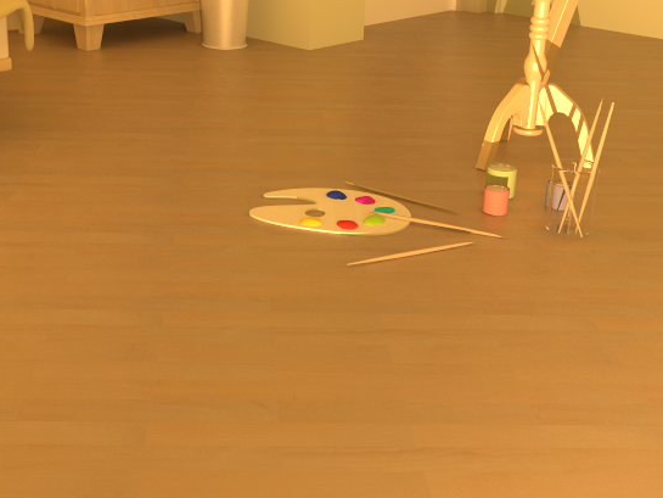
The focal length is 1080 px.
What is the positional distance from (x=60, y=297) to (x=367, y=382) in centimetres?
63

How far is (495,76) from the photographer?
3937 millimetres

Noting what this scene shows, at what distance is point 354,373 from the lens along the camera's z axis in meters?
1.81

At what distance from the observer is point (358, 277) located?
2.18 metres

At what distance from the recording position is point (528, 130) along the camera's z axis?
293cm

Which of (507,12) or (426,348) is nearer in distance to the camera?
(426,348)

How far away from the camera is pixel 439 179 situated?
2.79 meters

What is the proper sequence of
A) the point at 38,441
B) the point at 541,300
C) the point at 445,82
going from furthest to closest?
the point at 445,82 → the point at 541,300 → the point at 38,441

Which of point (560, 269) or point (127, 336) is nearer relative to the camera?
point (127, 336)

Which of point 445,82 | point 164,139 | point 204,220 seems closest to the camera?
point 204,220

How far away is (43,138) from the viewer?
2.97 meters

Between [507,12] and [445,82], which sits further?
[507,12]

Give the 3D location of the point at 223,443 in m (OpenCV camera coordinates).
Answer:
(-0.16, 0.29, 1.59)

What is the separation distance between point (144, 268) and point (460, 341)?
0.66 meters

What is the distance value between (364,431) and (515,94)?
147 cm

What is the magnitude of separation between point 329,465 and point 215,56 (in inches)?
108

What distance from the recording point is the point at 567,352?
6.31ft

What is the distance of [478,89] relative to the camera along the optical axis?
373cm

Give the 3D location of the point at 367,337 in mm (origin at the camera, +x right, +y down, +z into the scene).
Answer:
(64, 158, 1934)

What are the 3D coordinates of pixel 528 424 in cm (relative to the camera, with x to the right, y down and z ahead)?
(30, 27, 169)

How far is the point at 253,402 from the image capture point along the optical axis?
1705 millimetres

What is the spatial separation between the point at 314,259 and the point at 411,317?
0.31 m

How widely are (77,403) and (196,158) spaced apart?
4.20 feet
